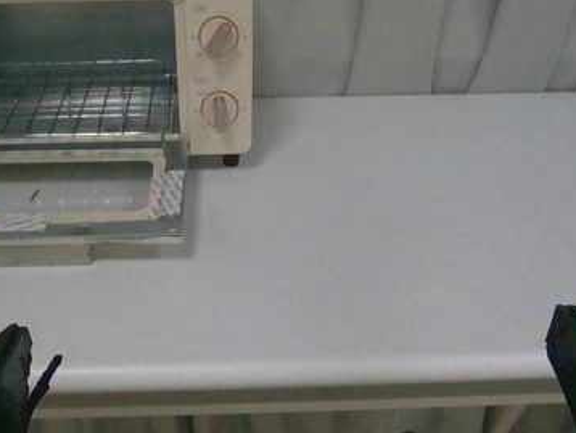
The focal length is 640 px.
Query: Judge whether the oven located at column 60, row 57 lies more than 40 inches away from the camera. Return a boolean.
Result: False
Query: Please tell me the depth of the point at column 66, row 327 as seen from the camera. A rough figure will do. Answer in a sentence.
Result: It's roughly 18 inches from the lens.
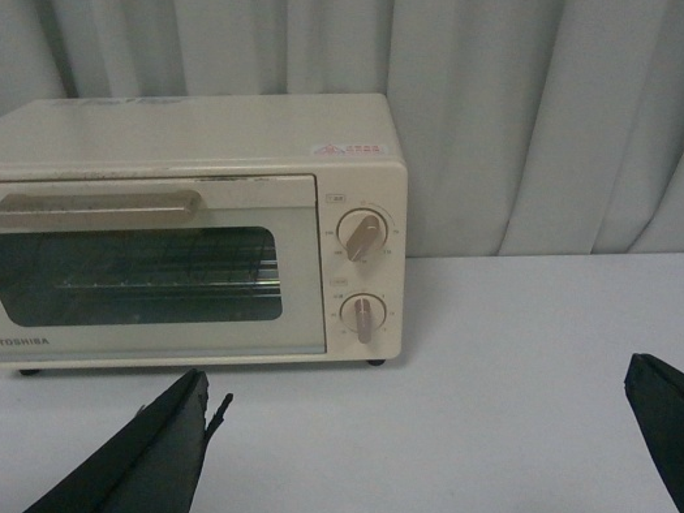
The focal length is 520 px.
Query: Judge whether the point at column 284, row 279 lies more than 10 inches away from the camera. Return a boolean.
Result: True
Query: Please tell me the depth of the point at column 575, row 180 as seen from the camera. A rough figure will do. Answer in a sentence.
Result: It's roughly 22 inches from the lens.
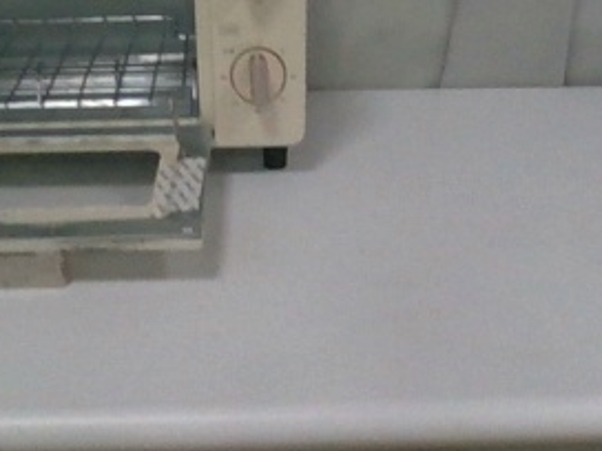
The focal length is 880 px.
Query: Judge whether the oven located at column 255, row 18 lies more than 10 inches away from the camera. Return a boolean.
Result: True
Query: Please tell me the depth of the point at column 341, row 118 as seen from the camera. A rough figure will do. Answer in a sentence.
Result: It's roughly 29 inches from the lens.
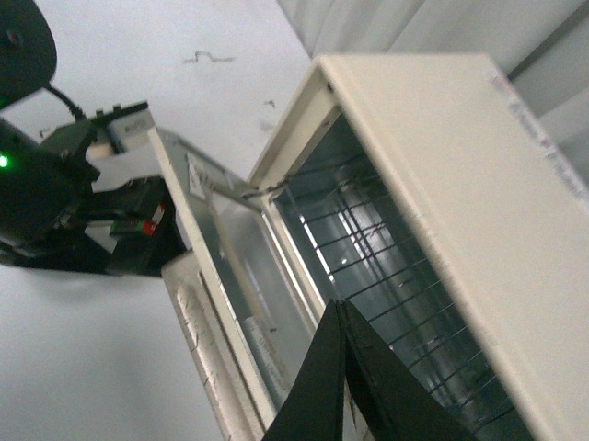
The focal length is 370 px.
Query: Judge whether the point at column 152, row 67 lies more than 40 inches away from the camera. Return a boolean.
Result: False
Query: Please tell me the depth of the point at column 132, row 326 as seen from the camera. A rough figure will do. Answer in a sentence.
Result: It's roughly 12 inches from the lens.
